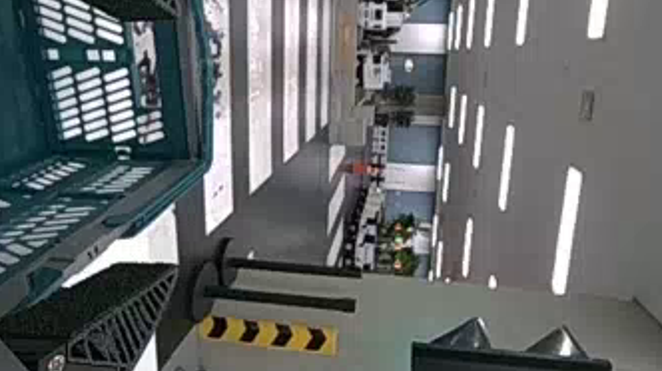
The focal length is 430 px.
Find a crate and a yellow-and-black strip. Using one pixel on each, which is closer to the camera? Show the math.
Crate: at (82, 158), depth ≈ 39.0 cm
Yellow-and-black strip: at (272, 336), depth ≈ 238.2 cm
Comparison: 39.0 < 238.2
Answer: crate
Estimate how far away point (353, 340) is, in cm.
235.7
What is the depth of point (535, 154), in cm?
505.8
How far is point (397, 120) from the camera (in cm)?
1343.4
